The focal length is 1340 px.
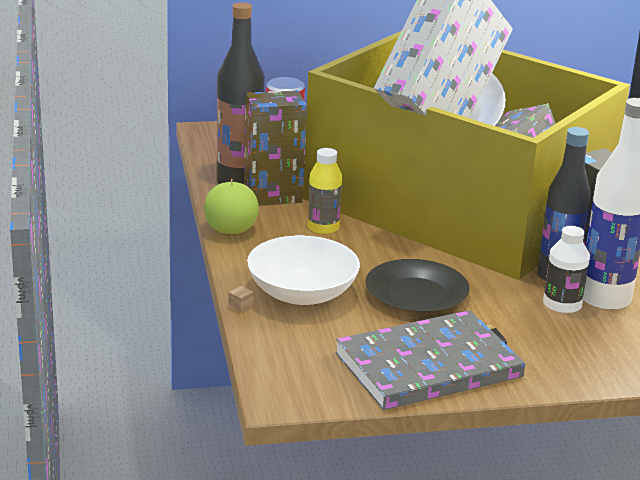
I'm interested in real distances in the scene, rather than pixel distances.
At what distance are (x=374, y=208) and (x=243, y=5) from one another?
0.376 meters

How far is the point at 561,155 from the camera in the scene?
1947 millimetres

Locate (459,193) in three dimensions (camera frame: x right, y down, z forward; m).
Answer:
(0.206, -0.069, 1.976)

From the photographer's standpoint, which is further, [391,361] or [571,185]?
[571,185]

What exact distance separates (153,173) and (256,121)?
5.295 feet

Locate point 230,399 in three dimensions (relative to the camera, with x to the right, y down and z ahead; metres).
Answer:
(-0.182, 0.325, 2.728)

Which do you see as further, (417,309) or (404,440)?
(404,440)

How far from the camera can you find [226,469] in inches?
99.50

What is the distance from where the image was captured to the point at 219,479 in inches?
98.43

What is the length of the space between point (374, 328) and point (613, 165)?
0.394m

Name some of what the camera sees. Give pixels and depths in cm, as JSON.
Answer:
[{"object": "box", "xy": [275, 146], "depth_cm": 210.0}, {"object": "bottle", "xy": [325, 193], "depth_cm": 203.7}]

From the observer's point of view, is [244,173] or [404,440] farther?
[404,440]

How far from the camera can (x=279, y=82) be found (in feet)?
7.505

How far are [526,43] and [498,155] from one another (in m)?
0.677

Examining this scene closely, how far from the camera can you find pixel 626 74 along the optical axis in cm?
259.5

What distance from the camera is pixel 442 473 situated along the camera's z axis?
2545mm

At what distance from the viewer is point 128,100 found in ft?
13.423

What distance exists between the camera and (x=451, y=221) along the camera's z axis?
6.573ft
